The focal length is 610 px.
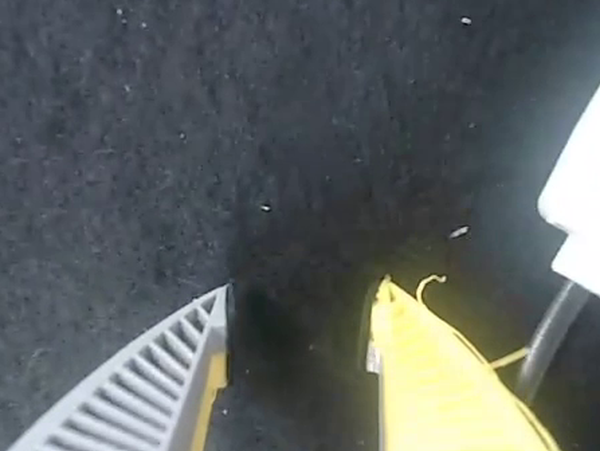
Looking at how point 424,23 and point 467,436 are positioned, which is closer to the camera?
point 467,436

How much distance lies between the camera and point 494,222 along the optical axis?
11.9cm

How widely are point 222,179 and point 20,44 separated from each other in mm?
47

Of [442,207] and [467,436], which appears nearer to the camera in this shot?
[467,436]

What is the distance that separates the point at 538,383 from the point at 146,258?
82mm

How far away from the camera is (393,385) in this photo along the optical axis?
95 mm

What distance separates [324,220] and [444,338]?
3.3 centimetres

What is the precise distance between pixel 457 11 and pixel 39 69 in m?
0.08

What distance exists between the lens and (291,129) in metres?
0.12

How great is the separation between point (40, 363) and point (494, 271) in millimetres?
95

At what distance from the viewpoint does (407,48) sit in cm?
11.7

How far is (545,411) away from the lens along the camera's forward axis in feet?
0.40

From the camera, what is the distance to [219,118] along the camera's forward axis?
0.12 meters

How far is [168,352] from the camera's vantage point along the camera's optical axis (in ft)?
0.35

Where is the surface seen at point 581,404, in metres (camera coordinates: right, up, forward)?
(0.056, -0.035, 0.122)

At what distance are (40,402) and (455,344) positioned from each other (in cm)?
8.6

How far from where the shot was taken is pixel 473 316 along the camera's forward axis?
12.2cm

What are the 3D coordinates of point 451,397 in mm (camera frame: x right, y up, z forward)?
(22, -26, 91)

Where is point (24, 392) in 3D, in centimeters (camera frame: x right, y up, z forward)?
(-5.8, -3.5, 12.9)

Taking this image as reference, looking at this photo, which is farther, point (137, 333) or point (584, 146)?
point (137, 333)

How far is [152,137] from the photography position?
0.12 m
